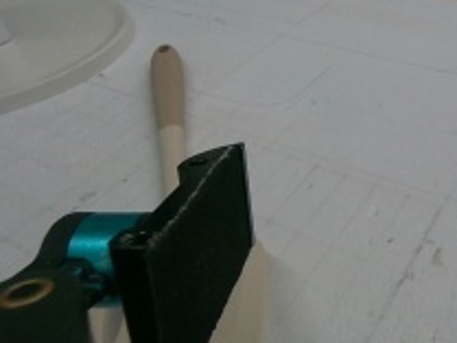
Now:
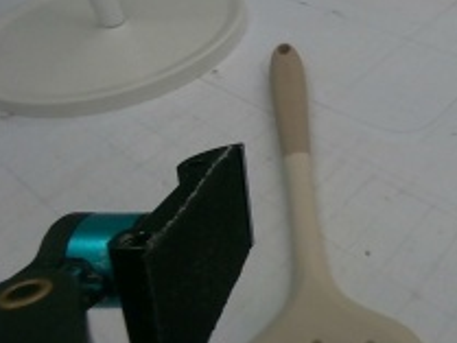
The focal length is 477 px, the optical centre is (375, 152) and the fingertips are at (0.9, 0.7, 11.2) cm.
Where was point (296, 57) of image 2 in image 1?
[175, 55]
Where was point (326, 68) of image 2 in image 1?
[206, 64]
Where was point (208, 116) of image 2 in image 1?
[92, 110]
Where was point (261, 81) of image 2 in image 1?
[143, 79]
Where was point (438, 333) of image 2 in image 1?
[286, 245]
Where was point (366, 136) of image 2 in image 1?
[236, 112]
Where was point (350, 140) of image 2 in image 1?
[222, 116]
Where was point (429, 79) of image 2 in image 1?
[297, 64]
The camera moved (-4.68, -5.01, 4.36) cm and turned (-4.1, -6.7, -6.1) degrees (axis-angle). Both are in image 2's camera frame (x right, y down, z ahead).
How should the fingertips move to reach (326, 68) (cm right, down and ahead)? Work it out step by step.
In image 1: (206, 64)
Lens distortion: small
Without the rotation = (206, 64) rotated by (4.1, 6.7, 6.1) degrees = (276, 17)
Parallax in y = 17 − 68 = -51 px
Pixels from centre = 17 − 152 = -135 px
Depth = (focal length × move down − pixels from centre × move ahead) ÷ parallax = (477 × (-5.01) − (-135) × 4.36) ÷ (-51) = (-2389.77 − (-588.6)) ÷ (-51) = -1801.17 ÷ (-51) = 35.3 cm
Right of the camera = (x − centre x) × depth ÷ focal length = (326 − 375) × 35.3 ÷ 477 = -3.6 cm
Down from the camera = (y − centre y) × depth ÷ focal length = (68 − 152) × 35.3 ÷ 477 = -6.2 cm
From the fingertips = (right, down, depth) − fingertips = (-3.6, -6.2, 35.3) − (0.9, 0.7, 11.2) = (-4.5, -6.9, 24.1) cm
Would the fingertips close on that exact spot? no
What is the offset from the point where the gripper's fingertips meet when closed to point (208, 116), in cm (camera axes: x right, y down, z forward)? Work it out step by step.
In image 1: (92, 110)
Lens distortion: small
Without the rotation = (92, 110) rotated by (4.1, 6.7, 6.1) degrees = (168, 53)
Parallax in y = 53 − 116 = -63 px
Pixels from centre = 53 − 152 = -99 px
Depth = (focal length × move down − pixels from centre × move ahead) ÷ parallax = (477 × (-5.01) − (-99) × 4.36) ÷ (-63) = (-2389.77 − (-431.64)) ÷ (-63) = -1958.13 ÷ (-63) = 31.1 cm
Right of the camera = (x − centre x) × depth ÷ focal length = (208 − 375) × 31.1 ÷ 477 = -10.9 cm
Down from the camera = (y − centre y) × depth ÷ focal length = (116 − 152) × 31.1 ÷ 477 = -2.3 cm
From the fingertips = (right, down, depth) − fingertips = (-10.9, -2.3, 31.1) − (0.9, 0.7, 11.2) = (-11.8, -3.0, 19.9) cm
Would the fingertips close on that exact spot? no
